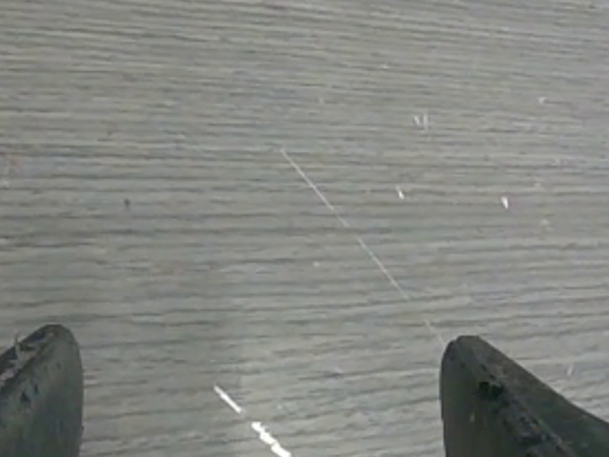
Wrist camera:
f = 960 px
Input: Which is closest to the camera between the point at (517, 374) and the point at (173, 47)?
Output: point at (517, 374)
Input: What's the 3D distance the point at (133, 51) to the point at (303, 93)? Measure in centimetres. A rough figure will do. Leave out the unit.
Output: 5
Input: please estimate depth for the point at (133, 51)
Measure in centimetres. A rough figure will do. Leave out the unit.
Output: 23
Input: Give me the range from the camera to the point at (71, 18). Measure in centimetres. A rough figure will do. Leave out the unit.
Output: 22
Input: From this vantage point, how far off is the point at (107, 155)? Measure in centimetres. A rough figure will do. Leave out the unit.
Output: 22
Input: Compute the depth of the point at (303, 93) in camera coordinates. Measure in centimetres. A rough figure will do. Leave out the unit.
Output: 25
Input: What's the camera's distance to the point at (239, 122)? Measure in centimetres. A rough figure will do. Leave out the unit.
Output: 24
